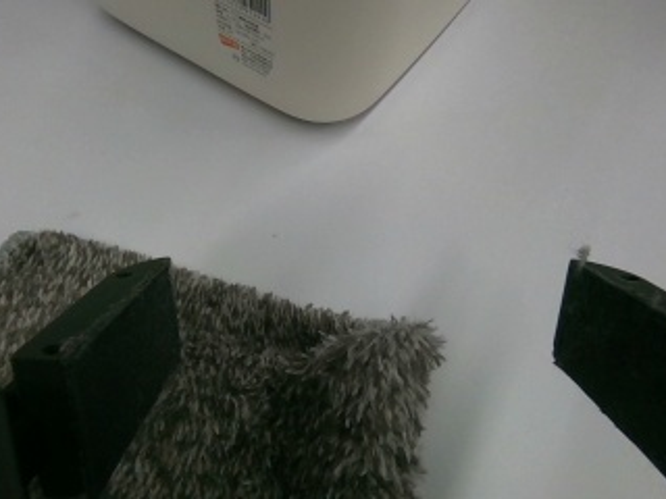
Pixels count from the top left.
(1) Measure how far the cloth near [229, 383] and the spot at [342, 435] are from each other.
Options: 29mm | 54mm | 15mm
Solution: 54mm
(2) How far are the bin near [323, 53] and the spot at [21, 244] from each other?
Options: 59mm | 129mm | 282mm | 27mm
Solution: 129mm
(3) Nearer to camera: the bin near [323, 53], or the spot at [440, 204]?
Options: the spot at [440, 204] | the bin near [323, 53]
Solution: the bin near [323, 53]
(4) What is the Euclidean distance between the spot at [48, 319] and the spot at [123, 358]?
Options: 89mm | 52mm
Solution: 89mm
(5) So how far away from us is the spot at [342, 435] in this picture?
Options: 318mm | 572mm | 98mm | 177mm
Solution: 98mm
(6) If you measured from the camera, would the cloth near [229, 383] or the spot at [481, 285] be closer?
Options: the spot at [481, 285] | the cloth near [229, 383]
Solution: the cloth near [229, 383]
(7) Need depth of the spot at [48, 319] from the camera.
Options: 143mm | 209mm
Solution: 143mm
